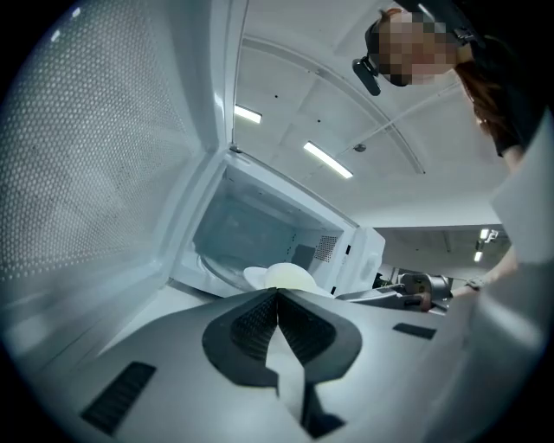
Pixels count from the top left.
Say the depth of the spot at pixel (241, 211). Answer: 45.8 cm
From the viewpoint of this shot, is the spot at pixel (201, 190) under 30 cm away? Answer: yes
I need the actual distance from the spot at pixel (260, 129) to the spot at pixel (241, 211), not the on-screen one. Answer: 400.2 cm
